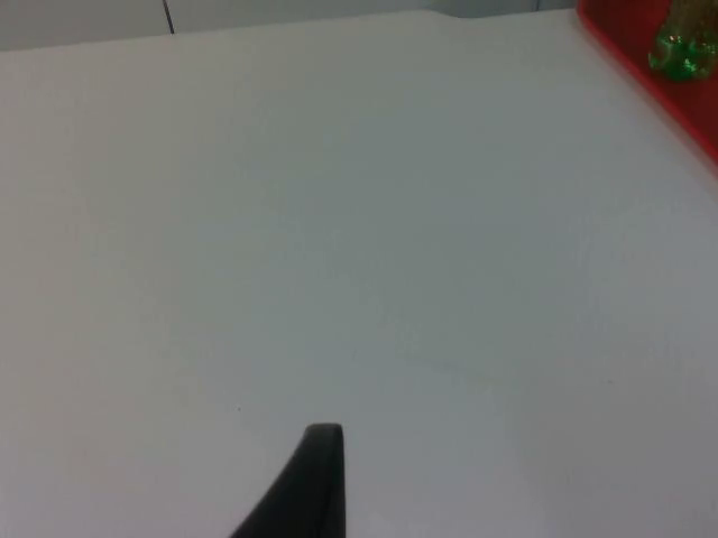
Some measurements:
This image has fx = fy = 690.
Out of pixel column 66, row 159 and pixel column 416, row 372, which one is the farther away?
A: pixel column 416, row 372
B: pixel column 66, row 159
B

Checking: how far is pixel column 454, row 191 from pixel column 406, row 251?
A: 7.9 cm
B: 17.1 cm
C: 1.7 cm
D: 3.6 cm
A

Which is the more distant of pixel column 178, row 122 and pixel column 406, row 251?
A: pixel column 406, row 251
B: pixel column 178, row 122
B

